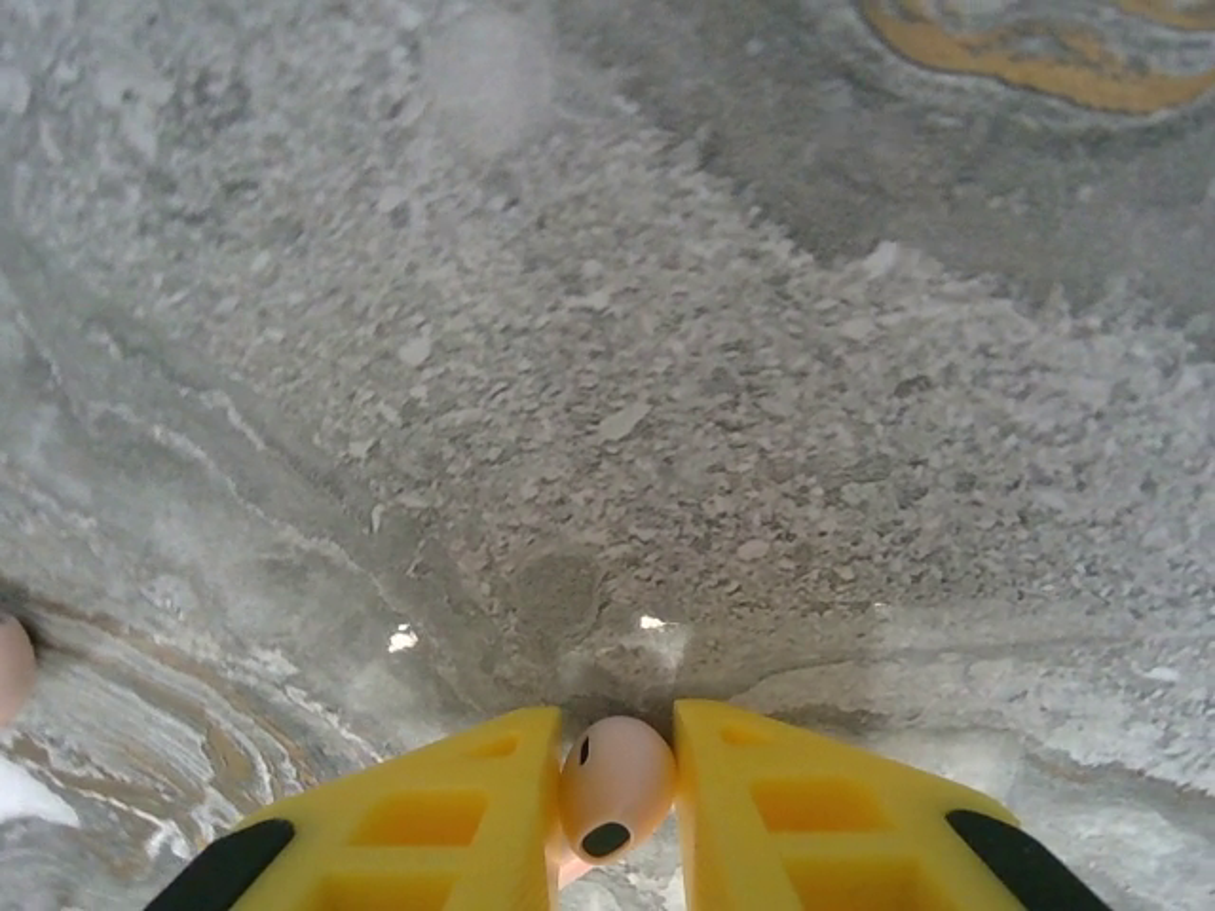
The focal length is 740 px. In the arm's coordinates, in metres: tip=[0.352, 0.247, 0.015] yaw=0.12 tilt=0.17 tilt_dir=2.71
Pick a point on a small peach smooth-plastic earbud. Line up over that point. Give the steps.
Small peach smooth-plastic earbud: at (617, 773)
Where the gripper would land: (618, 736)
Error right in the image ≈ 0.000 m
Error up in the image ≈ 0.001 m
Image right, in the arm's axes = (cos(yaw), sin(yaw)) = (cos(0.12), sin(0.12)) = (0.993, 0.120)
Image up, in the arm's axes = (-sin(yaw), cos(yaw)) = (-0.120, 0.993)
Move = error right × image right + error up × image up = 0.000 × (0.993, 0.120) + 0.001 × (-0.120, 0.993) = (0.000, 0.001) m
Goal = tip + move = (0.352, 0.247) + (0.000, 0.001) = (0.352, 0.248) m
Length of the move = √(0.000² + 0.001²) = 0.001 m
Already lined up (within 0.02 m)? 0.001 < 0.02, so yes
